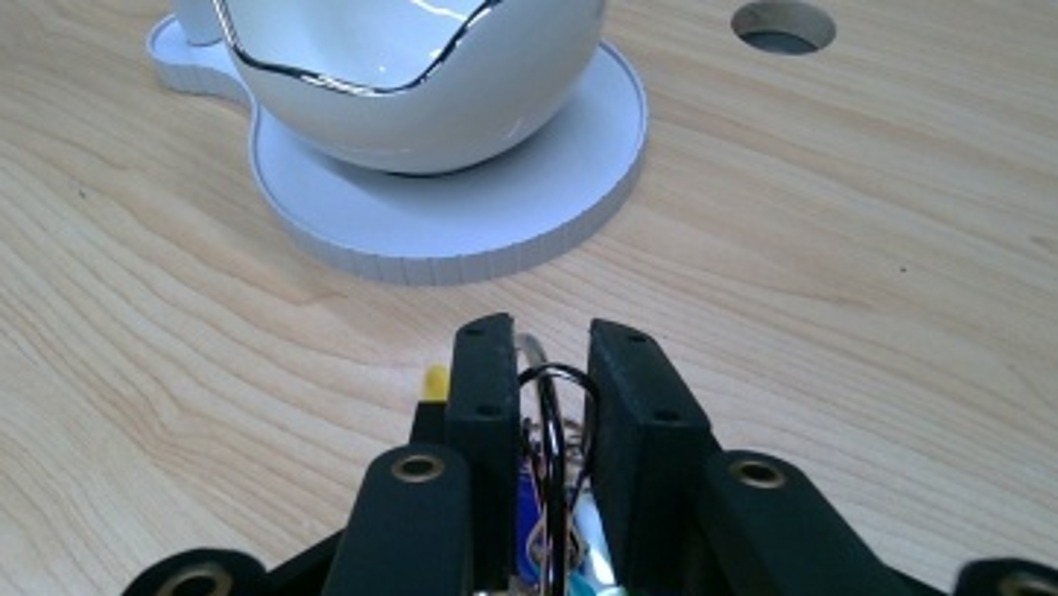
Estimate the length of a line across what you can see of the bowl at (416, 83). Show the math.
True size: about 10.6 cm
Edges: (249, 87), (571, 87)
Apparent size = 571 - 249 = 322 px
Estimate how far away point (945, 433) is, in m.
0.19
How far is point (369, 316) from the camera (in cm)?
23.1
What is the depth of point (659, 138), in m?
0.27
